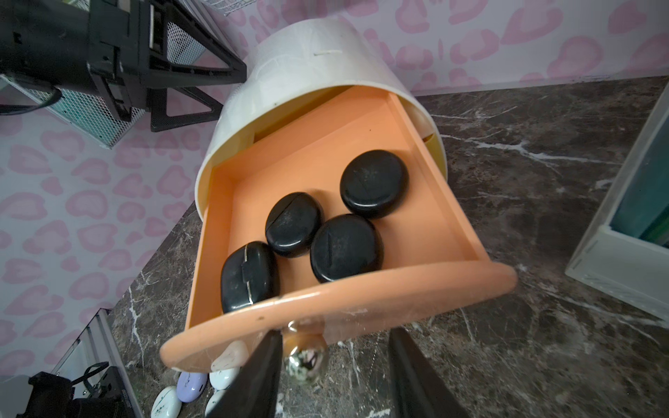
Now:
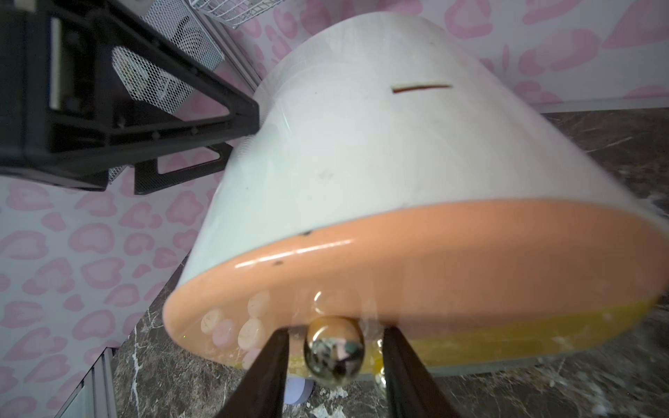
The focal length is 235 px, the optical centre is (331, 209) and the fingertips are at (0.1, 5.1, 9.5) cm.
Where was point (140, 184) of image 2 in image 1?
[155, 121]
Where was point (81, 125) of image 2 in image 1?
[160, 58]
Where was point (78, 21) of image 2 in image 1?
[160, 7]
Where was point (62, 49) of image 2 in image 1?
[153, 20]
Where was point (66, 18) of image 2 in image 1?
[155, 5]
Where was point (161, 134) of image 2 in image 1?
[194, 71]
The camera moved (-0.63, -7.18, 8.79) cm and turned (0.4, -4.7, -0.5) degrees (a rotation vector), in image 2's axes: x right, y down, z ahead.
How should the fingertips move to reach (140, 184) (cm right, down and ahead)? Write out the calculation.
Same point in image 1: (155, 121)
Lens distortion: small, but non-square pixels can throw off triangulation
Depth: about 18.2 cm
Right of the camera: about -14.9 cm
Down from the camera: about -1.8 cm
Offset = (right, down, depth) - fingertips = (-14.9, -1.8, 18.2) - (0.1, 5.1, 9.5) = (-15.0, -6.9, 8.7) cm
Between the fingers? no
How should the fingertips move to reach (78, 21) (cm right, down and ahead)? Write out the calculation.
Same point in image 1: (160, 7)
Lens distortion: small
With the camera's turn undone = (160, 7) rotated by (-0.4, 4.7, 0.5) degrees = (190, 19)
Shift in x = 190 - 78 = 112 px
Pixels from centre = 190 - 331 = -141 px
Depth = (focal length * move right - pixels from centre * move ahead) / shift = (235 * (-0.63) - (-141) * 8.79) / 112 = (-148.05 - (-1239.39)) / 112 = 1091.34 / 112 = 9.7 cm
Right of the camera: about -10.6 cm
Down from the camera: about -7.3 cm
Offset = (right, down, depth) - fingertips = (-10.6, -7.3, 9.7) - (0.1, 5.1, 9.5) = (-10.7, -12.4, 0.2) cm
Between the fingers? no
